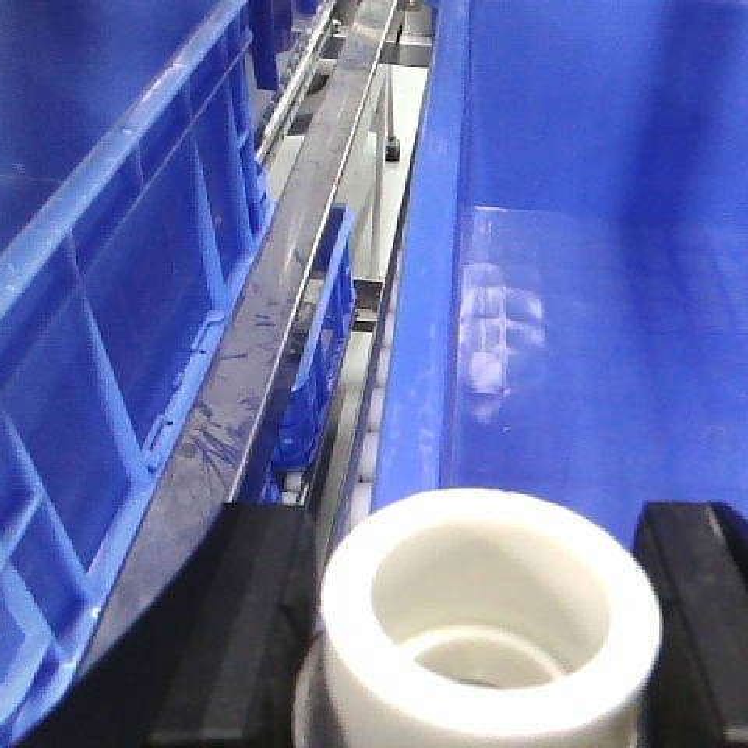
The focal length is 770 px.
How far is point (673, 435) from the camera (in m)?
0.427
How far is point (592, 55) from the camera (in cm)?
49.8
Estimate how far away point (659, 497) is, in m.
0.392
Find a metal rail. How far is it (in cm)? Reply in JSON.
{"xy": [218, 460], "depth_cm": 36.2}
